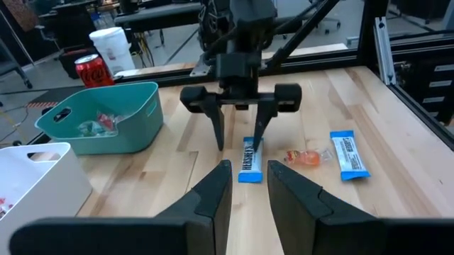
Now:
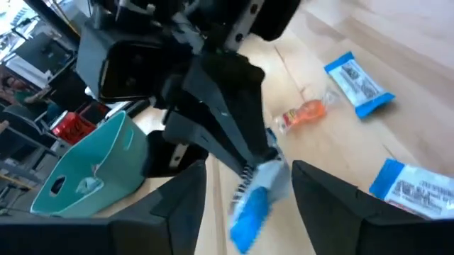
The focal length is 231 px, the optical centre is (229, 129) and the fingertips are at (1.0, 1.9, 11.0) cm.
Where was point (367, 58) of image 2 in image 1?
[362, 141]
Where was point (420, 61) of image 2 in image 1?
[394, 161]
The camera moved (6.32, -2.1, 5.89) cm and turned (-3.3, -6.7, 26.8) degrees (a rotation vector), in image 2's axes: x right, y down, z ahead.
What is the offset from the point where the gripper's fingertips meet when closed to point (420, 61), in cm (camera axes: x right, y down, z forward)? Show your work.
Same point in image 1: (394, 161)
Lens distortion: small
Without the rotation = (394, 161) rotated by (3.3, 6.7, -26.8) degrees = (432, 58)
Disparity in x = 432 − 420 = 12 px
Pixels from centre = 432 − 229 = 203 px
Depth = (focal length × move right − pixels from centre × move ahead) ÷ disparity = (231 × 6.32 − 203 × 5.89) ÷ 12 = (1459.92 − 1195.67) ÷ 12 = 264.25 ÷ 12 = 22.0 cm
Right of the camera ≈ 18.6 cm
Down from the camera ≈ -6.6 cm
From the fingertips = (right, down, depth) − fingertips = (18.6, -6.6, 22.0) − (1.0, 1.9, 11.0) = (17.6, -8.5, 11.0) cm
Between the fingers? no
